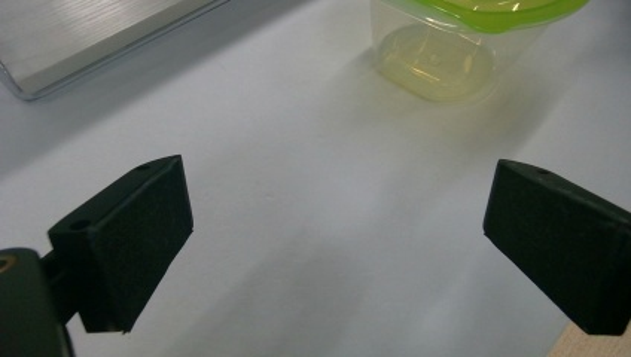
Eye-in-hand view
### Nearer to camera: the spot at [374, 258], or the spot at [481, 45]?
spot at [374, 258]

### Compute the depth of the container at [454, 45] in camera coordinates. [cm]
20.9

### Please tell me whether the spot at [198, 244] or the spot at [491, 95] is farther from the camera.
spot at [491, 95]

### What distance is the spot at [158, 183] from the camera at? [cm]
7.8

### distance camera the spot at [421, 63]
[cm]
20.1

### Determine the distance from the spot at [421, 63] to the spot at [491, 95]. [cm]
4.6

### Where along the depth axis is the spot at [34, 57], counting from the camera? [cm]
18.5

### dist the container at [454, 45] to the spot at [374, 258]? [cm]
15.4

